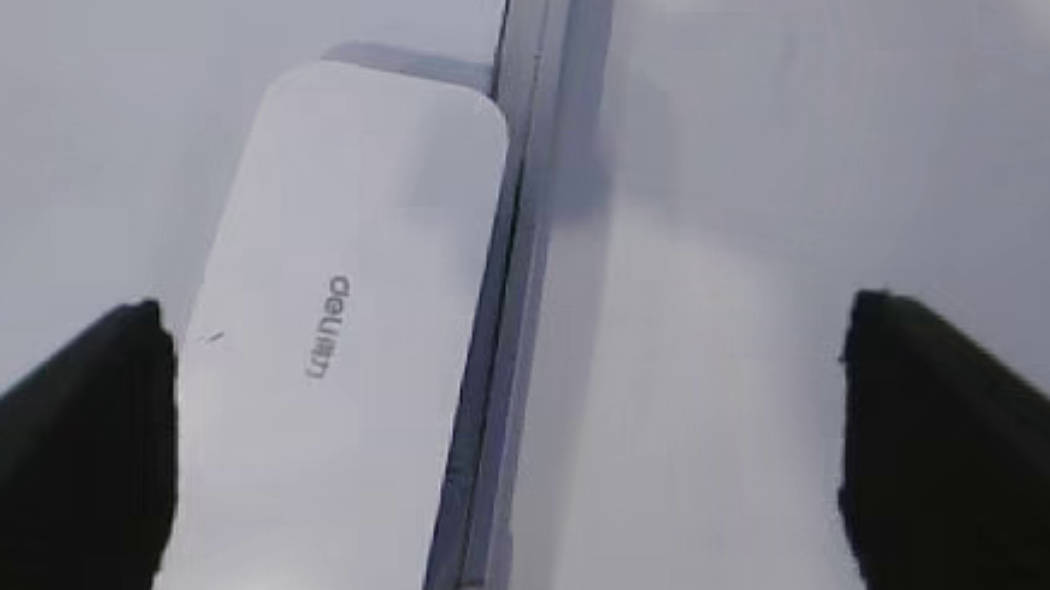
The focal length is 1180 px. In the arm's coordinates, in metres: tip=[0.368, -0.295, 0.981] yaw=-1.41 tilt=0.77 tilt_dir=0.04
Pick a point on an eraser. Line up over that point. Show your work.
Eraser: at (338, 364)
Spot straight below the gripper: (421, 457)
Error right in the picture: about -0.018 m
Error up in the picture: about 0.019 m
Picture right, in the arm's axes = (cos(yaw), sin(yaw)) = (cos(-1.41), sin(-1.41)) = (0.160, -0.987)
Picture up, in the arm's axes = (-sin(yaw), cos(yaw)) = (0.987, 0.160)
Move = error right * picture right + error up * picture up = -0.018 * (0.160, -0.987) + 0.019 * (0.987, 0.160) = (0.016, 0.021) m
Target = tip + move = (0.368, -0.295) + (0.016, 0.021) = (0.384, -0.274) m
Distance to move = sqrt(0.016^2 + 0.021^2) = 0.026 m
Lined up before moving (within 0.02 m)? 0.026 >= 0.02, so no
